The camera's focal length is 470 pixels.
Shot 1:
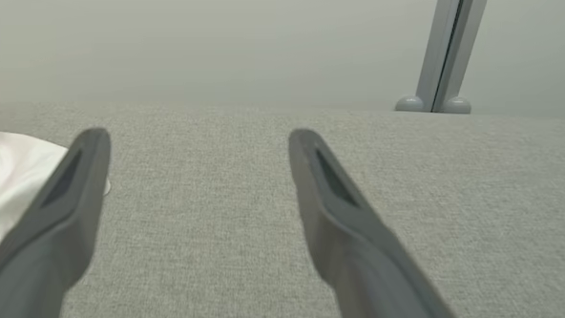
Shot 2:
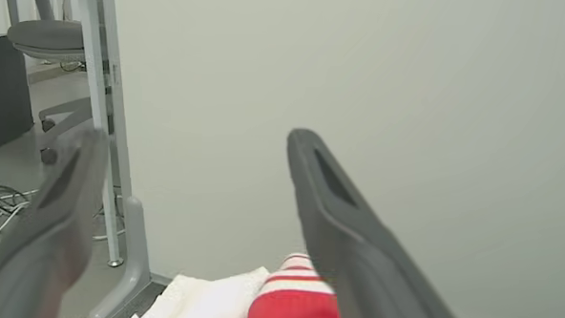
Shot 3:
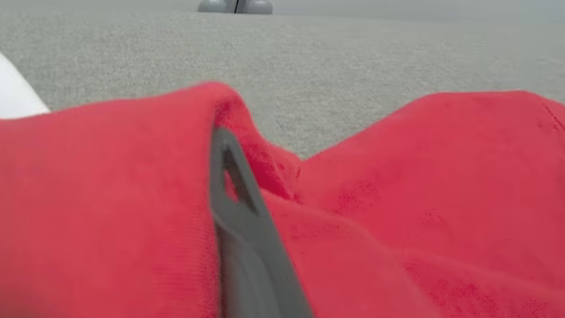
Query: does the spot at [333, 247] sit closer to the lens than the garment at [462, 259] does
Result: yes
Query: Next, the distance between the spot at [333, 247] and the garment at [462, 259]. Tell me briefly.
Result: Around 2.9 inches, point to point.
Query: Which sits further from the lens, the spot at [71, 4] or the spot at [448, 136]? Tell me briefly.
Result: The spot at [71, 4], I'd say.
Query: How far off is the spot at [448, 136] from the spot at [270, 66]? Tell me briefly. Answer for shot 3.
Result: approx 4.2 inches
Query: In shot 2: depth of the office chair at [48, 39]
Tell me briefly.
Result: Roughly 59.3 inches.
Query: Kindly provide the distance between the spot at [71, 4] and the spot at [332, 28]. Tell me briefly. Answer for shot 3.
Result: About 14.3 inches.
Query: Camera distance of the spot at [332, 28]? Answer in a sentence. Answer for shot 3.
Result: It's about 14.1 inches away.
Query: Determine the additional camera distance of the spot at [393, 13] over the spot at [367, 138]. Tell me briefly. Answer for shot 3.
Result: Looks like 19.9 inches.
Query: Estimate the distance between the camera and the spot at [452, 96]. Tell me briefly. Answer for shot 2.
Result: Close to 24.8 inches.
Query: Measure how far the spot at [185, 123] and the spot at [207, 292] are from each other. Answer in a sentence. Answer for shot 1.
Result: It comes to 7.3 inches.
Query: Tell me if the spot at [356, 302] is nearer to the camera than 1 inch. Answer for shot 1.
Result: no
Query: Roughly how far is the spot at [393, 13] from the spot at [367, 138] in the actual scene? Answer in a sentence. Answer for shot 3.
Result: I'd say 22.3 inches.
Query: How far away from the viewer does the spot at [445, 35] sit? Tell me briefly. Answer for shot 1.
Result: Around 26.6 inches.
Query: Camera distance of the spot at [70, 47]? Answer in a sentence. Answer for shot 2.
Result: It's 58.1 inches away.
